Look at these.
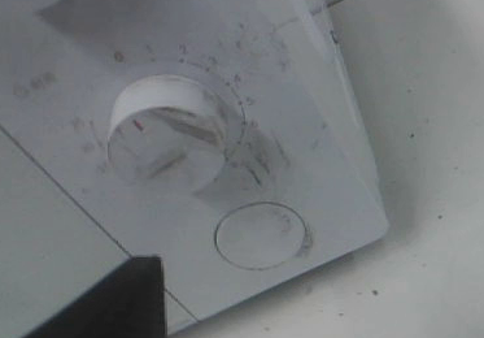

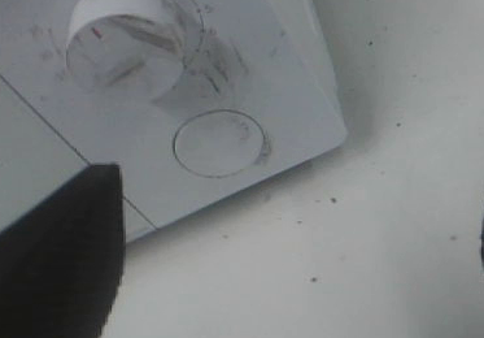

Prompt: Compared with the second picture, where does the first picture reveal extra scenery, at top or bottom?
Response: top

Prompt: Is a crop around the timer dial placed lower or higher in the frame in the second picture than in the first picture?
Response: higher

